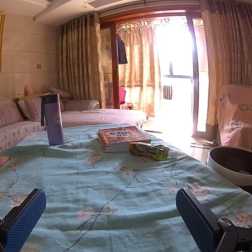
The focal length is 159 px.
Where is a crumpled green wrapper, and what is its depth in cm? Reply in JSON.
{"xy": [149, 151], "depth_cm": 44.7}
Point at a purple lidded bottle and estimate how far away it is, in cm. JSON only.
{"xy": [53, 121], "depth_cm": 52.8}
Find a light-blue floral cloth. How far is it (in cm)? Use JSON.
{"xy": [117, 181], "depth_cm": 33.6}
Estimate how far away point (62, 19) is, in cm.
219.1
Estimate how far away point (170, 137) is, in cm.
222.7
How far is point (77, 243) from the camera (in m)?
0.18
